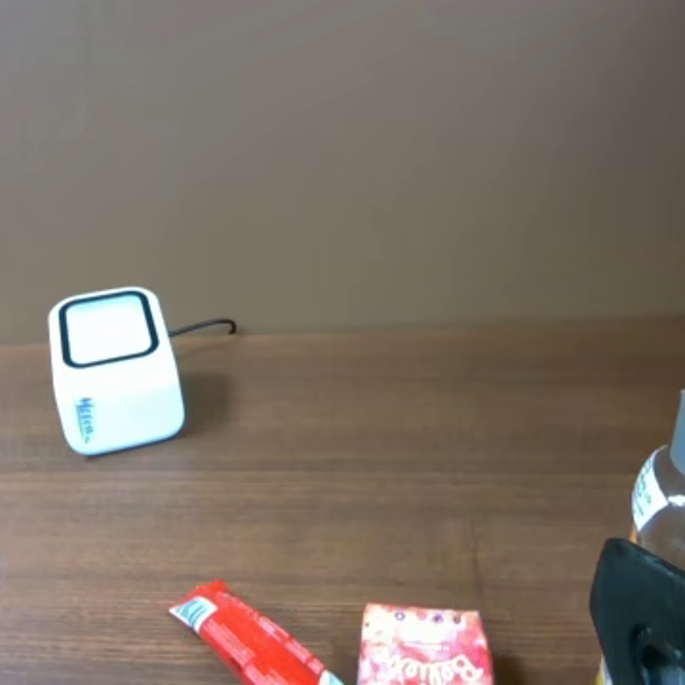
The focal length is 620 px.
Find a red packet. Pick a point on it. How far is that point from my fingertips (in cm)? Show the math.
Where the fingertips would meet: at (293, 567), depth ≈ 9.5 cm
Red packet: at (421, 644), depth ≈ 26.6 cm
Forward = object depth - fingertip depth = 26.6 - 9.5 = 17.1 cm
Right of the fingertips ≈ 5.5 cm
Down from the fingertips ≈ 9.7 cm
Straight-line distance = √(forward² + right² + down²) = √(17.1² + 5.5² + 9.7²) = 20.4 cm
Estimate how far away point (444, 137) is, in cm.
55.4
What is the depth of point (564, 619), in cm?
30.2
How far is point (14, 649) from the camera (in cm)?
30.9
